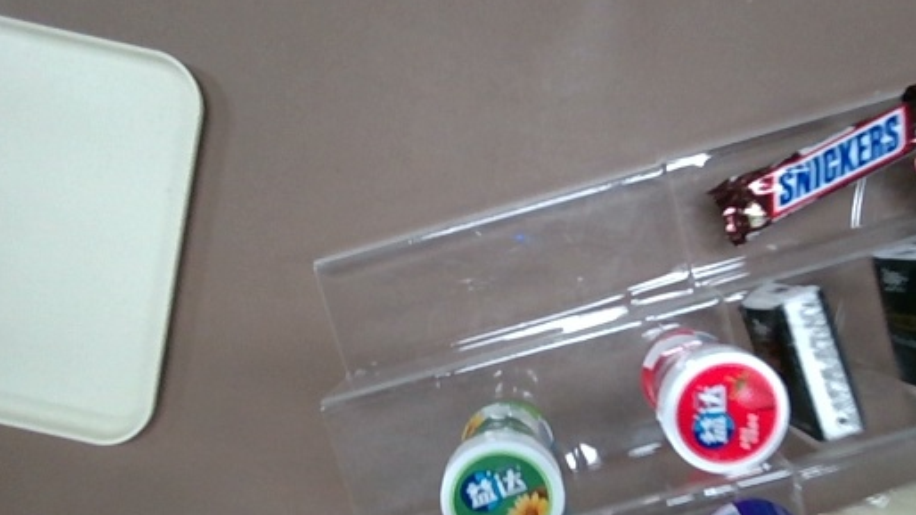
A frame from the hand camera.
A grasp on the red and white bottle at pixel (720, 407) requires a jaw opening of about 2.1 inches.
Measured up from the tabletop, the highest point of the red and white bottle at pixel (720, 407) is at 6.5 inches.
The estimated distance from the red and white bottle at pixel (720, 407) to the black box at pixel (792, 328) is 2.3 inches.
